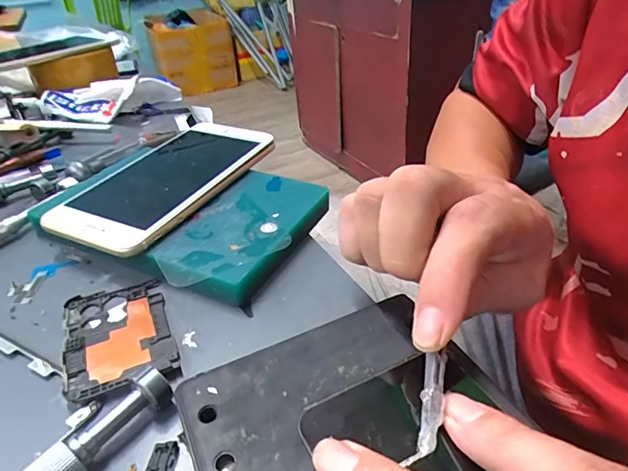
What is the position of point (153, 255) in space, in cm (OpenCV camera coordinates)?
(-8.7, 1.1, 24.1)

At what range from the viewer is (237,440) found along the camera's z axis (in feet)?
0.506

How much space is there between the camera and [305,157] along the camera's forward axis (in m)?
1.976

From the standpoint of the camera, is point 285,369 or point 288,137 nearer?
point 285,369

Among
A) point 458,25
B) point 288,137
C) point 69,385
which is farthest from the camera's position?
point 288,137

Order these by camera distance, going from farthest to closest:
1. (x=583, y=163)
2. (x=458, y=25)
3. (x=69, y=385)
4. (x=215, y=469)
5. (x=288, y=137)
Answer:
(x=288, y=137), (x=458, y=25), (x=583, y=163), (x=69, y=385), (x=215, y=469)

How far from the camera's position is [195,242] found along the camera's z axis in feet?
0.818

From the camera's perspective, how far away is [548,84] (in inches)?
12.75

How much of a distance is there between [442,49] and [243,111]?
58.33 inches

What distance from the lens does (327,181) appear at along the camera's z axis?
178.3cm

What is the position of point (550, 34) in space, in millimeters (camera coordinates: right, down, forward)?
(167, -142, 316)

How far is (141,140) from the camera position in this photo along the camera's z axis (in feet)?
1.182

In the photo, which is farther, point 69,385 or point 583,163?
point 583,163

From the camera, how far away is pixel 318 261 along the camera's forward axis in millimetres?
263

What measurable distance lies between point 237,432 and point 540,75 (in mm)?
318

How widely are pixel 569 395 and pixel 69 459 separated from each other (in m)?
0.322

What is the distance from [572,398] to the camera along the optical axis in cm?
32.3

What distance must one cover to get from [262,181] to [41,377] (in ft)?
0.554

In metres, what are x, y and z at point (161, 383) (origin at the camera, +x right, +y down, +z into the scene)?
(-0.061, 0.059, 0.178)

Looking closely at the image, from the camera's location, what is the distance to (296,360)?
0.596 ft

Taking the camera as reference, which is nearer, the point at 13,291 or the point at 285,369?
the point at 285,369

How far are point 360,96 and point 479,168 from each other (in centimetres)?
149.2

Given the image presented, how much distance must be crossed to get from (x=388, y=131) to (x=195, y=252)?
175.5 cm
